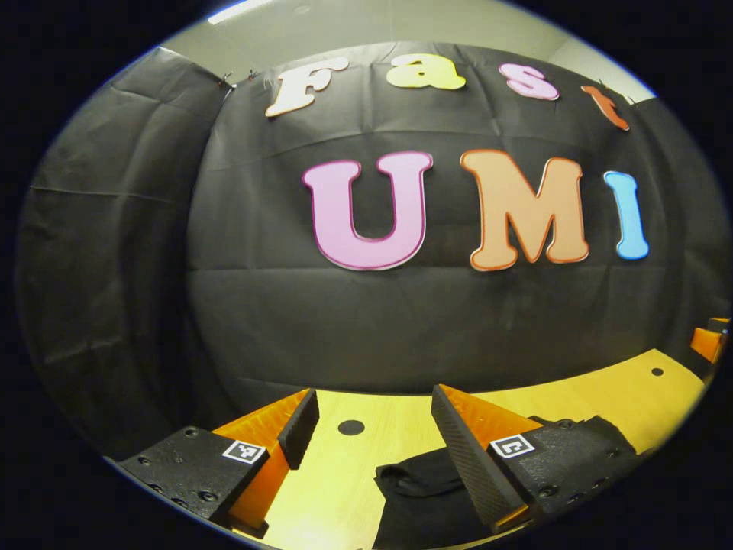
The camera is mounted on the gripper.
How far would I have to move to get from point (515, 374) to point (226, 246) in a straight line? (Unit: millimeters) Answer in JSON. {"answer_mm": 851}
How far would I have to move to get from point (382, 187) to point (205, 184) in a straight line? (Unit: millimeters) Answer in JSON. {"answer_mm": 586}
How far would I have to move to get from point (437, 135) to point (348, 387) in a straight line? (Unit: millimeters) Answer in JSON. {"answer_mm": 722}
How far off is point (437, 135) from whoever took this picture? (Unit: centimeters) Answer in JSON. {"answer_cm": 45.2}
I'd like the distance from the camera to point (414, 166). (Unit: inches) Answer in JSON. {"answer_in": 18.3}
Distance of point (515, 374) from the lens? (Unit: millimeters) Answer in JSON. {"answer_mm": 463}
